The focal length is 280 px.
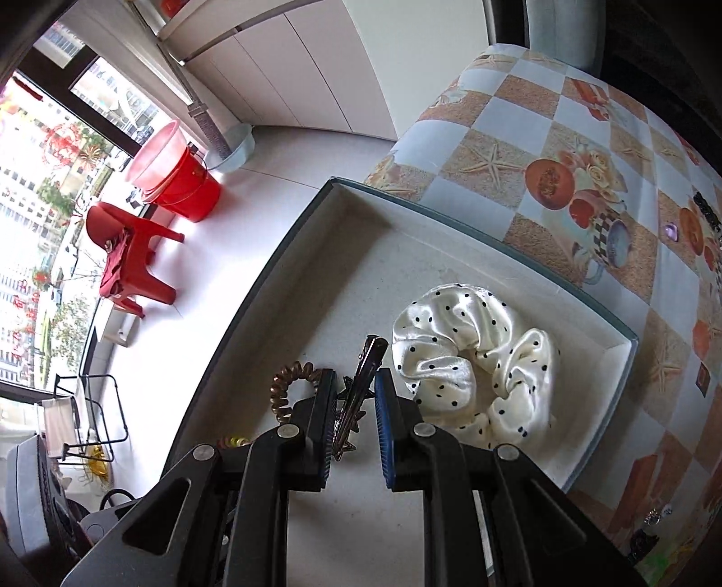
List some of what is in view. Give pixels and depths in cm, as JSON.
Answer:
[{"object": "polka-dot scrunchie", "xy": [474, 361], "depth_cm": 13.3}, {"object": "metal hair clip", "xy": [361, 389], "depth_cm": 12.3}]

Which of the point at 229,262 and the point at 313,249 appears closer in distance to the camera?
the point at 313,249

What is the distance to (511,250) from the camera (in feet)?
0.409

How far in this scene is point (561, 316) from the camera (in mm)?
129

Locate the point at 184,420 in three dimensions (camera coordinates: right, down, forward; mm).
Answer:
(-122, 81, 161)

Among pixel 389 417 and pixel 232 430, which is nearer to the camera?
pixel 389 417

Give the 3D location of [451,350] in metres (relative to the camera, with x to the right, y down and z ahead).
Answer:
(0.048, 0.021, 0.132)

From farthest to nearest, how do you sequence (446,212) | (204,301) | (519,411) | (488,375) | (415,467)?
(204,301)
(446,212)
(488,375)
(519,411)
(415,467)

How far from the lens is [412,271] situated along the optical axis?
16.9 centimetres

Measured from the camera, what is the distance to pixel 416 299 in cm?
16.3

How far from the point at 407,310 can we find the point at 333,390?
0.065 meters

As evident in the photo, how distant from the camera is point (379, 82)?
465mm

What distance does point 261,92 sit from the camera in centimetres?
87.2

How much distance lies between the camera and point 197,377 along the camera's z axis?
3.156ft

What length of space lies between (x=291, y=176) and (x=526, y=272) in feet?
3.712

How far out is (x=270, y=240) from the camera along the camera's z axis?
1005 millimetres

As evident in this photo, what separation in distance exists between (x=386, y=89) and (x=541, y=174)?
504 mm

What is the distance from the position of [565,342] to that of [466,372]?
0.073 m
